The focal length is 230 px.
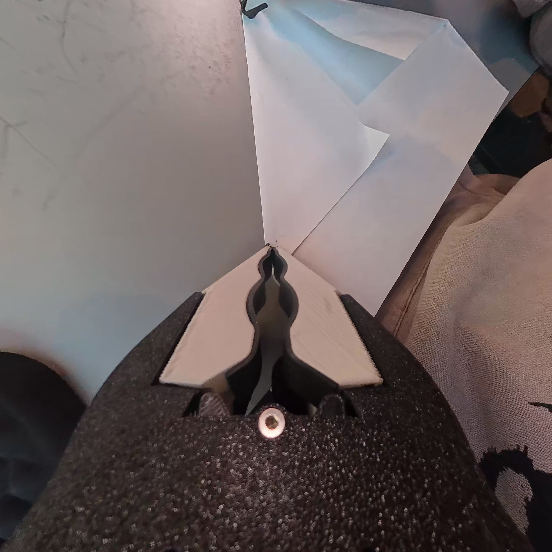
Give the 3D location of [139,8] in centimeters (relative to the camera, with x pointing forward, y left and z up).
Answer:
(14.3, 8.5, 16.5)

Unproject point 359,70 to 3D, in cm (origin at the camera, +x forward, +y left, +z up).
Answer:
(18.1, -6.5, 16.0)

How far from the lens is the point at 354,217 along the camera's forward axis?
17.2cm

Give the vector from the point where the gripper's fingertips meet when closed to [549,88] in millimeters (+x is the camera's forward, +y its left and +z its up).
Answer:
(247, -473, 309)

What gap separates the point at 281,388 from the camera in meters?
0.148

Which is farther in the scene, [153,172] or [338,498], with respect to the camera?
[153,172]

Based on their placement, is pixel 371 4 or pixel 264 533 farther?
pixel 371 4

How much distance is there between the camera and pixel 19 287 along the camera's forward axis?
120 mm

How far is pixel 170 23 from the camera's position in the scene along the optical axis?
147 mm

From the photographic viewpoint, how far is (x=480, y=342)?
0.125 m

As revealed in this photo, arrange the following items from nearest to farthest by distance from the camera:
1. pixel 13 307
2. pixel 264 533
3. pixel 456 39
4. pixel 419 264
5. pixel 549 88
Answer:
pixel 264 533 → pixel 13 307 → pixel 419 264 → pixel 456 39 → pixel 549 88

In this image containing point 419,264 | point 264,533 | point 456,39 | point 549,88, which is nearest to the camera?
point 264,533

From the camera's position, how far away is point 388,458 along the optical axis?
47 mm

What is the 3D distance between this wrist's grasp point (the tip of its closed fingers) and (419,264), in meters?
0.116

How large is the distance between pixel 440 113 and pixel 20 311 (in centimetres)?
32.4

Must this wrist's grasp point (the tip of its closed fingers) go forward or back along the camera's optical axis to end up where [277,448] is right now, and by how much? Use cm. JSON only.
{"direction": "back", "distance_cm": 10.4}

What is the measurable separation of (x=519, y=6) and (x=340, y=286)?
31.5 centimetres

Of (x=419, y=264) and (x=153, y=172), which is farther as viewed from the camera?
(x=419, y=264)

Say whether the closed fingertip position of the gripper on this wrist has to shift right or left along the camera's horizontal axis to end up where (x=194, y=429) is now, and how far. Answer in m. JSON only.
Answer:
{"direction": "left", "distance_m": 0.018}

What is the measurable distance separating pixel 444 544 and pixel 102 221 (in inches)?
6.83

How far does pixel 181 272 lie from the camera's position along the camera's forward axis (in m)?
0.140

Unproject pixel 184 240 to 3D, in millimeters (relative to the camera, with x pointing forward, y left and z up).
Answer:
(142, 56, 22)

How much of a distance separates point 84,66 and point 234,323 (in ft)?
0.576

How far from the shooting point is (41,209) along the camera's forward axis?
12.4cm

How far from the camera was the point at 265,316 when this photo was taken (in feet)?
0.496

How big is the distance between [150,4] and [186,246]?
15.4cm

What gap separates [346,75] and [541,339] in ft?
0.685
